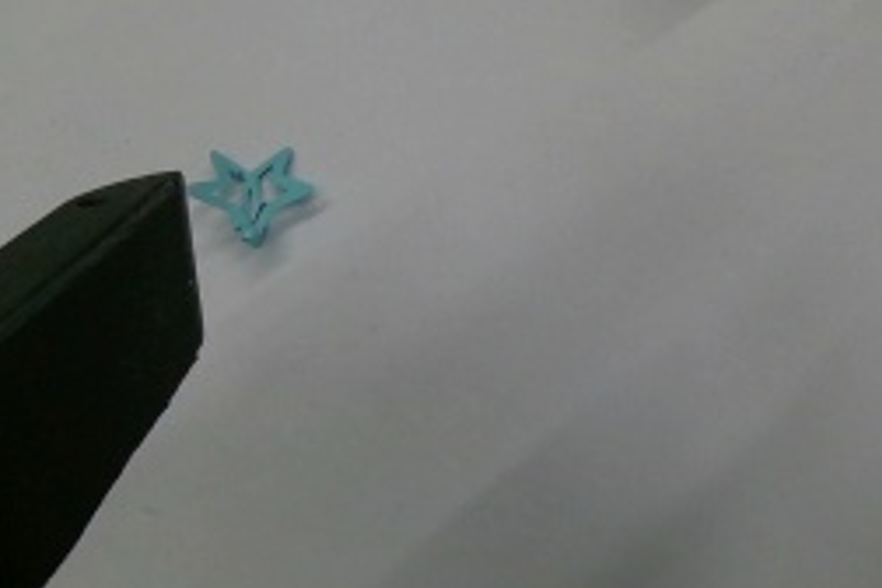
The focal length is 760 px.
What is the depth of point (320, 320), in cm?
15.9
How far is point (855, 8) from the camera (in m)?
0.192
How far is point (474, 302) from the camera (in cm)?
15.8
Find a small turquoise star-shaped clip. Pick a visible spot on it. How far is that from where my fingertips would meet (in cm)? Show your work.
Where the fingertips would meet: at (572, 243), depth ≈ 11.4 cm
Small turquoise star-shaped clip: at (232, 194), depth ≈ 17.7 cm
Forward = object depth - fingertip depth = 17.7 - 11.4 = 6.3 cm
Right of the fingertips ≈ -7.4 cm
Down from the fingertips ≈ -0.7 cm
Straight-line distance = √(forward² + right² + down²) = √(6.3² + (-7.4)² + (-0.7)²) = 9.7 cm
